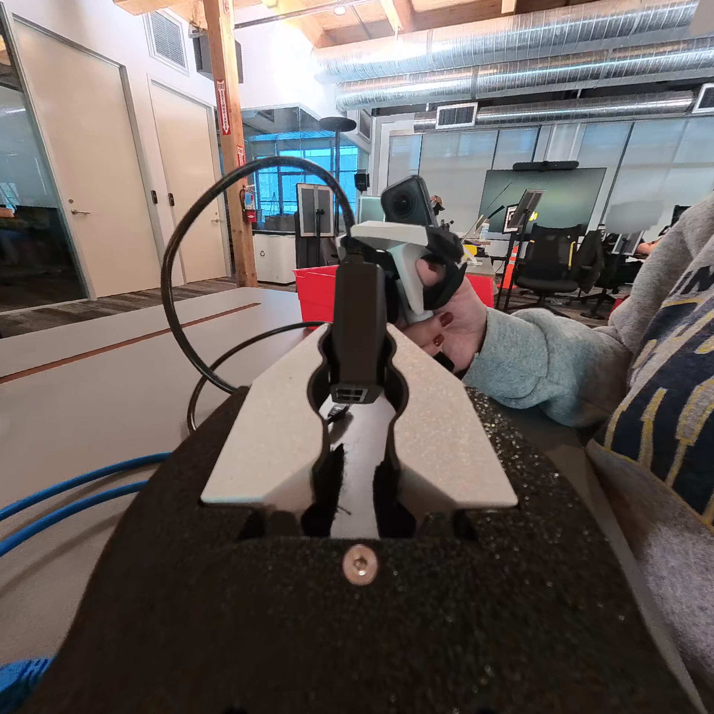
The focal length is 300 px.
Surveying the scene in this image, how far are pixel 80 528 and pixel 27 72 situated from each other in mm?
4457

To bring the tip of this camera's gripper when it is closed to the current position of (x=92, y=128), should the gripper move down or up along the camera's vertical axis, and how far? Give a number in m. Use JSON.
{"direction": "up", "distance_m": 2.379}

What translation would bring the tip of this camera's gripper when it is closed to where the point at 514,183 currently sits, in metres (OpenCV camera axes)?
(2.555, -2.810, 4.721)

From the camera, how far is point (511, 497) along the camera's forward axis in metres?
0.064

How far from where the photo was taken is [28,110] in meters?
2.694

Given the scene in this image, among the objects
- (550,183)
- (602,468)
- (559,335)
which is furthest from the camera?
(550,183)

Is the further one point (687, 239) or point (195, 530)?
point (687, 239)

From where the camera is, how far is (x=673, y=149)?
4.543 metres

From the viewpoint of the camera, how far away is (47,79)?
2772mm

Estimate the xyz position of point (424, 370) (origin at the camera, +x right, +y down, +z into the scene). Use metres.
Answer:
(0.023, 0.005, 0.100)

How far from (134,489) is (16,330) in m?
3.457

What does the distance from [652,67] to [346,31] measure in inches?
150.33

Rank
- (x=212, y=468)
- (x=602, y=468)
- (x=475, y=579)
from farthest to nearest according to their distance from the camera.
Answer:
1. (x=602, y=468)
2. (x=212, y=468)
3. (x=475, y=579)

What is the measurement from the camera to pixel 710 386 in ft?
0.532

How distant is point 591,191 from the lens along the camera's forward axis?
15.176ft

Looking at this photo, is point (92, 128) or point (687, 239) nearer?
point (687, 239)

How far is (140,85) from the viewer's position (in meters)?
3.424

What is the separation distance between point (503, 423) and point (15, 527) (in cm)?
27.4

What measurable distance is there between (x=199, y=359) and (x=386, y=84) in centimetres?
576.4

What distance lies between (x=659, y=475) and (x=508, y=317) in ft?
0.489

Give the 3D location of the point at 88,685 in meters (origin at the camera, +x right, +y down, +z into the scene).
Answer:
(-0.034, 0.042, 0.038)

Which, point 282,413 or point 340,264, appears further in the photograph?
point 340,264

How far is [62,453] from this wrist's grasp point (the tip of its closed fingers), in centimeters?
26.4

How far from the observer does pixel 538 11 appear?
3.200 metres

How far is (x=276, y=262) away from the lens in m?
4.558

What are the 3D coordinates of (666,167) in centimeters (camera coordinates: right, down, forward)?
(478.2, -293.2, 462.7)

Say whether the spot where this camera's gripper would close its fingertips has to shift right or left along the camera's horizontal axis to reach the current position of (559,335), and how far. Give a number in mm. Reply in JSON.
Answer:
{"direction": "right", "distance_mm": 185}
